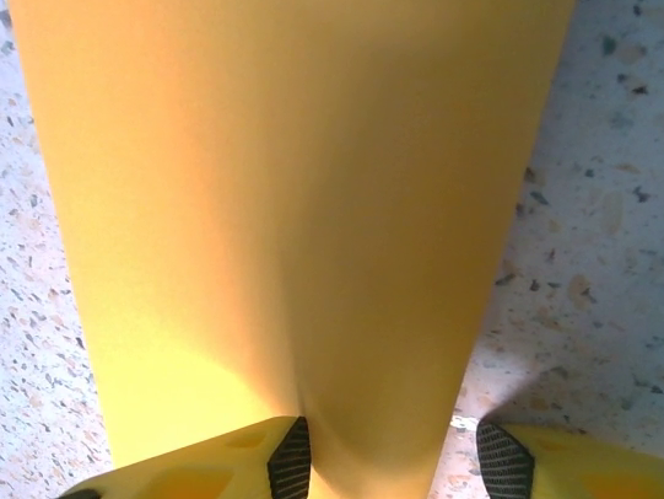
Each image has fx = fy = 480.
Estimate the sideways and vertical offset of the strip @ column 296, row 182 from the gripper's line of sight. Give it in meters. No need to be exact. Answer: left: 0.02; up: 0.05
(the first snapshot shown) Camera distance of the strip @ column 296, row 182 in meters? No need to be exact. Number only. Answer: 0.08
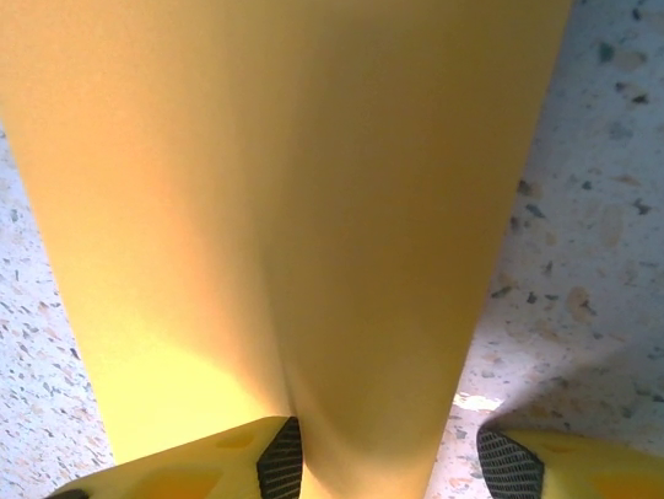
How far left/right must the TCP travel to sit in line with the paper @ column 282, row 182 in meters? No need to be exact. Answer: left: 0.02
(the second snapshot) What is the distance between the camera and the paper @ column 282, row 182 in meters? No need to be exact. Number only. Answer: 0.07
